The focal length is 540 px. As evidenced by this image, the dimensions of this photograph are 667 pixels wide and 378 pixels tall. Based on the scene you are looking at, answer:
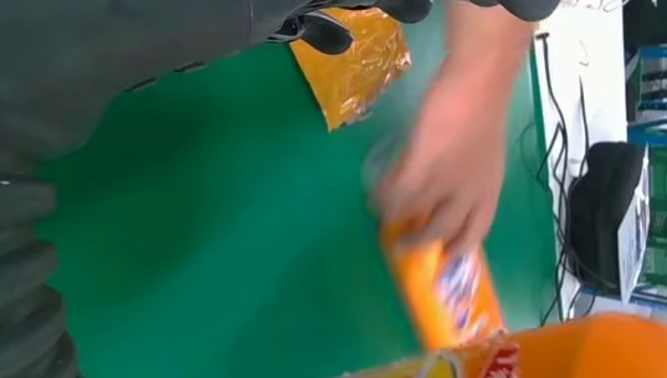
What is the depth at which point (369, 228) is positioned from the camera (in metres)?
0.451

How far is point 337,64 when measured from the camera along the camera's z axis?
1.265 ft

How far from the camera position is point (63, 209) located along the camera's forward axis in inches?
10.88

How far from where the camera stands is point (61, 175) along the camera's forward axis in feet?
0.894
